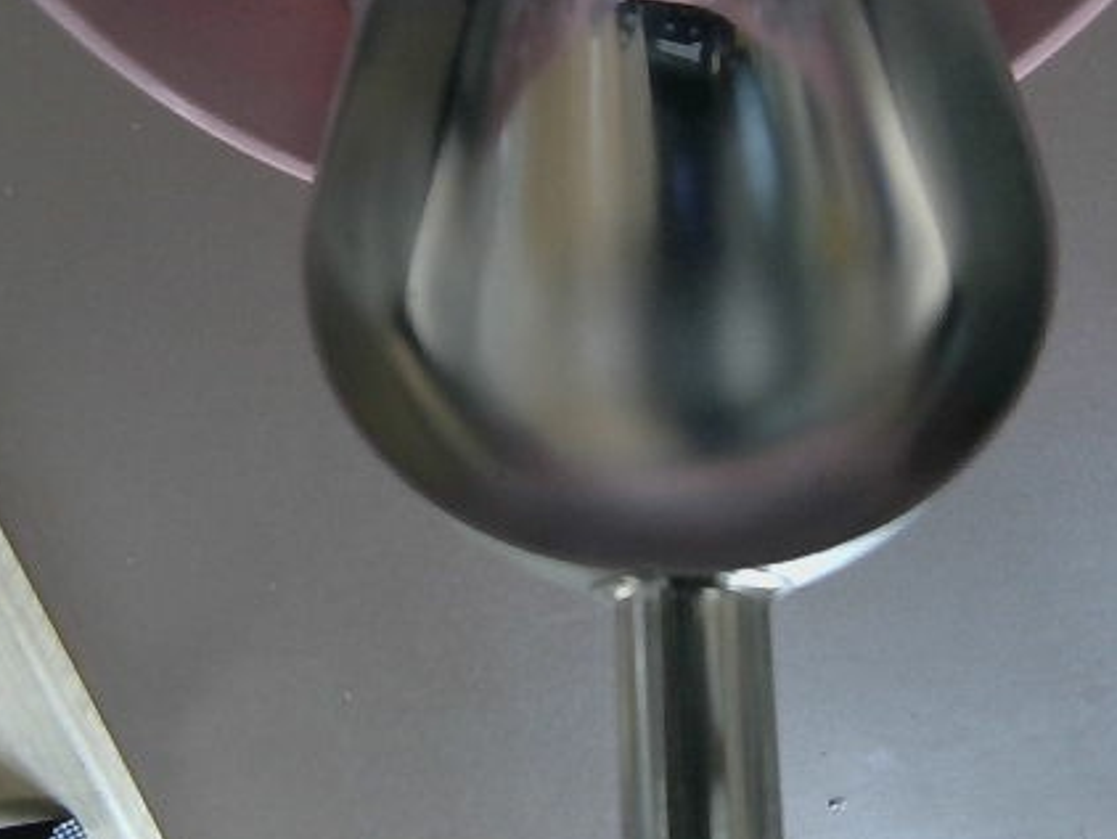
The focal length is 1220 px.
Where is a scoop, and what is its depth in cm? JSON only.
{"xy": [684, 265], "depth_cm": 13.1}
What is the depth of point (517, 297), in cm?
13.4
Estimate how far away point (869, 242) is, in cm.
13.5
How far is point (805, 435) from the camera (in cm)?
12.8
